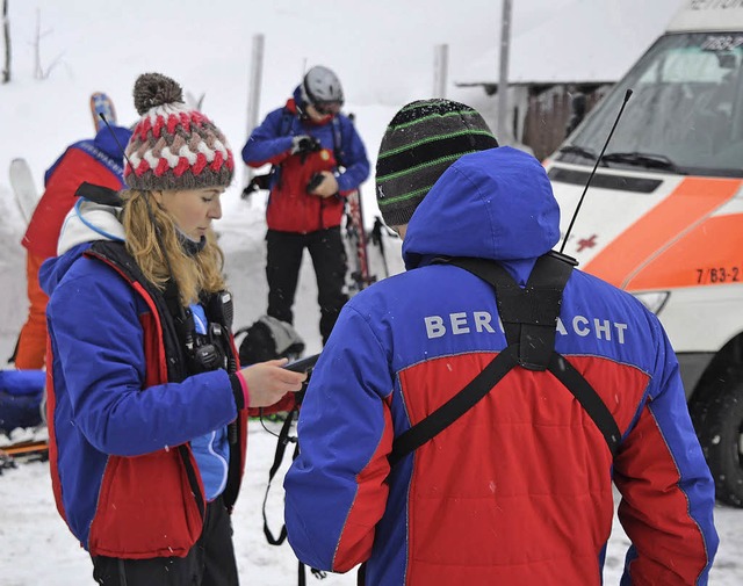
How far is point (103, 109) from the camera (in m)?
6.38
